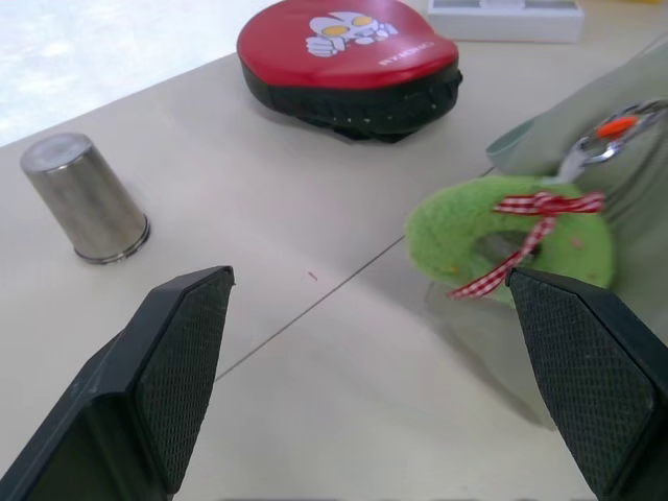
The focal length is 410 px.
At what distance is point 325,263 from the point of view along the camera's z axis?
0.310m

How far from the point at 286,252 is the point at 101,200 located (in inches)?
5.48

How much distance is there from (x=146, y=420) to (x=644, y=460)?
0.074 meters

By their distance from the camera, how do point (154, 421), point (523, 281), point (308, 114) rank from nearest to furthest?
point (154, 421)
point (523, 281)
point (308, 114)

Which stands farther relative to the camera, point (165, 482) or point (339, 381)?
point (339, 381)

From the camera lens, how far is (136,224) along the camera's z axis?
0.328m

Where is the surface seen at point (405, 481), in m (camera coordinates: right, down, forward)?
(0.035, 0.114, 0.204)

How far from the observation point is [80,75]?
62.4cm

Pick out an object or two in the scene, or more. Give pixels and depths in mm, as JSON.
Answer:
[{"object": "green plush keychain", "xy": [491, 235], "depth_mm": 171}]

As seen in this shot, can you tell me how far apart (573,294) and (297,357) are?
20.2 centimetres

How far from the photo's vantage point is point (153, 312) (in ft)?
0.235

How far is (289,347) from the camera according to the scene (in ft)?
0.868

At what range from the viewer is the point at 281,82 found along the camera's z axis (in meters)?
0.378

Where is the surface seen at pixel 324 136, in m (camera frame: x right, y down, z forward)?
(-0.010, -0.118, 0.416)

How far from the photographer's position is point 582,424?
2.86 inches

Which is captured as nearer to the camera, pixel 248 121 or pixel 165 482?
pixel 165 482

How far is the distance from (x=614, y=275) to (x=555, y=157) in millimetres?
51

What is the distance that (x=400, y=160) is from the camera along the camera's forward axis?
0.386 m
